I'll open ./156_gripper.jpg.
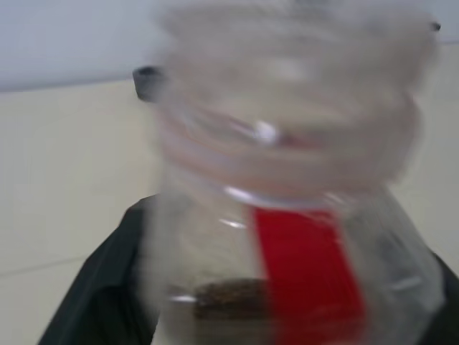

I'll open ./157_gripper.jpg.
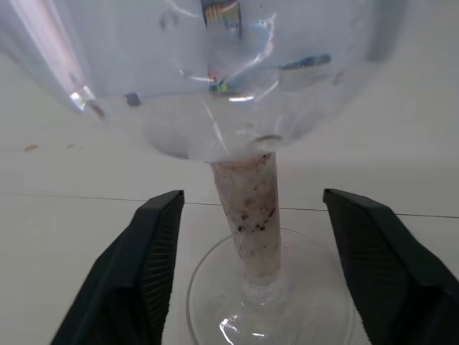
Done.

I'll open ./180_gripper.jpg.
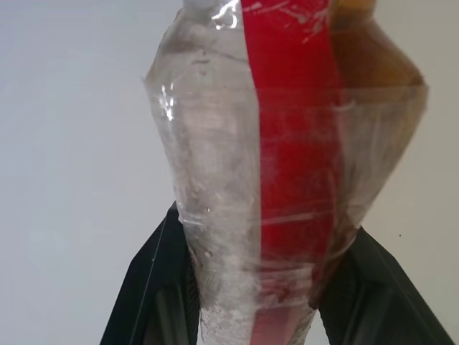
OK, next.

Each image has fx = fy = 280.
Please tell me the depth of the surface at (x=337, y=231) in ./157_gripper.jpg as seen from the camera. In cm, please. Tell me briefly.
About 9.4 cm.
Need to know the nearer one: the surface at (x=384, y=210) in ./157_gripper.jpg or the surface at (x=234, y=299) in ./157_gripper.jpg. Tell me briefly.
The closer one is the surface at (x=384, y=210) in ./157_gripper.jpg.
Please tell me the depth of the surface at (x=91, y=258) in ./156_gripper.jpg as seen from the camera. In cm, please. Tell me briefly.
It's about 6.5 cm away.
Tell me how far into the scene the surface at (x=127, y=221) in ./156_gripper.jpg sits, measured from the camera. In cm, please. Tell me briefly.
Close to 7.3 cm.
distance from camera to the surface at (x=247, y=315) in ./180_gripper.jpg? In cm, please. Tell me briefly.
Close to 7.1 cm.
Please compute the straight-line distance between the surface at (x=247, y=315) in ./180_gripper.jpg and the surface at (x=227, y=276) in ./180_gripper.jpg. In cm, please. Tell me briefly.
Around 1.3 cm.
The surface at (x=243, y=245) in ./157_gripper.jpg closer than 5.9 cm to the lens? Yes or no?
no
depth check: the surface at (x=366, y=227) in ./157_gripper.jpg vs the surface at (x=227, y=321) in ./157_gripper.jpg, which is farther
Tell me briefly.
The surface at (x=227, y=321) in ./157_gripper.jpg, it's more distant.
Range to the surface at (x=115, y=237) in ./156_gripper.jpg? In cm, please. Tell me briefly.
Roughly 6.9 cm from the viewpoint.
